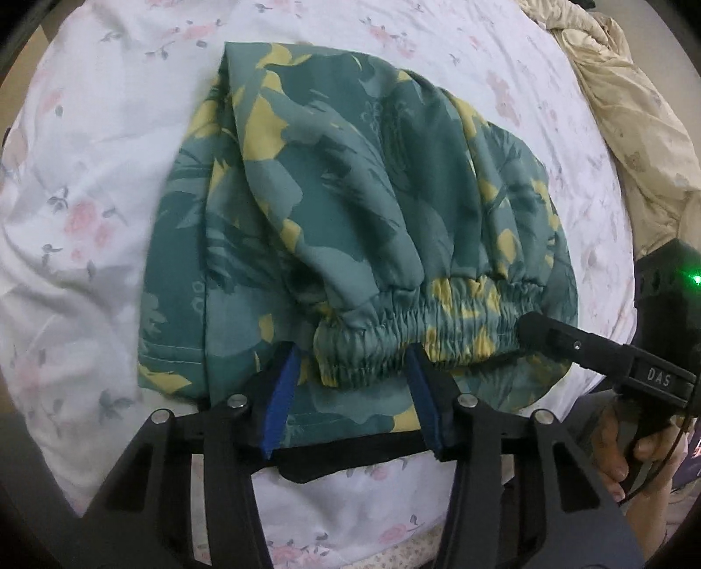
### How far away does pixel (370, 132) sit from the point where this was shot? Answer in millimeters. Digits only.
100

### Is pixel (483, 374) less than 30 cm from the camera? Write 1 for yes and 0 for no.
1

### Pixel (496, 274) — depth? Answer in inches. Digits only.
4.9

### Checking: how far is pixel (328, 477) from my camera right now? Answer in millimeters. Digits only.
121

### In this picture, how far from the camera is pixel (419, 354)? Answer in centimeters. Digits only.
9.9

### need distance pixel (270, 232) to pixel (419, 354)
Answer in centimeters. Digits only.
7.3

